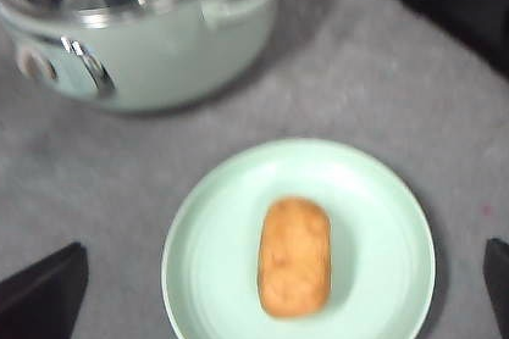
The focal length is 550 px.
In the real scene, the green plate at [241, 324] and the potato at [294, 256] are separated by 0.071 metres, point to point.
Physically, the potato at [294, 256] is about 0.085 metres in length.
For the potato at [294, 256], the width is 0.049 metres.
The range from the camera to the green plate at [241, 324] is 0.401 metres.
